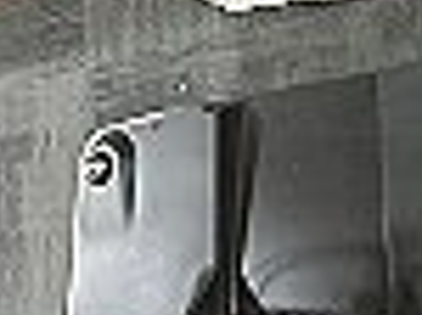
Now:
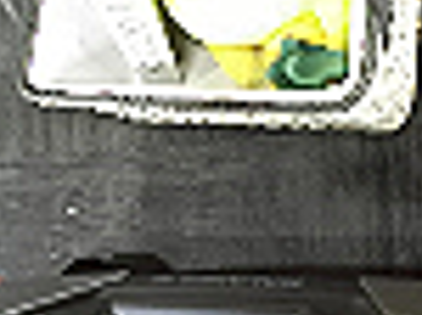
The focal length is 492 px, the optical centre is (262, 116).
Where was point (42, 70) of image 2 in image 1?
out of view
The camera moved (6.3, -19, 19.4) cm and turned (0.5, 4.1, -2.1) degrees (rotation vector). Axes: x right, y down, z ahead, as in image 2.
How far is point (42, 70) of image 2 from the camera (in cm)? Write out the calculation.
Same point in image 1: out of view, so can't triangulate
Depth ≈ 54.1 cm
